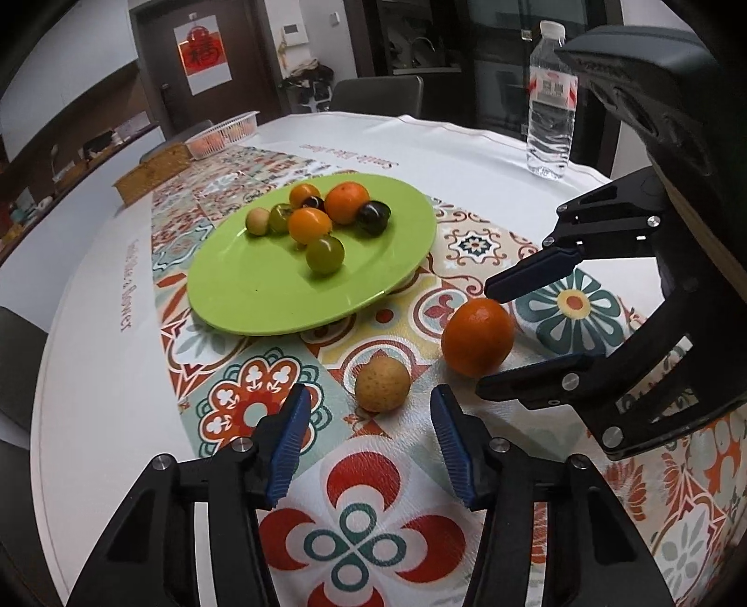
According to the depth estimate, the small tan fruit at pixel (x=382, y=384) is 12.9cm from the camera.
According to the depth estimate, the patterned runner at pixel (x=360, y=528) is 10.5cm from the camera.
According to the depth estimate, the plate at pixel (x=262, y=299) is 19.7cm from the camera.
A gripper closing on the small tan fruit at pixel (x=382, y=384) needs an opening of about 2.6cm.
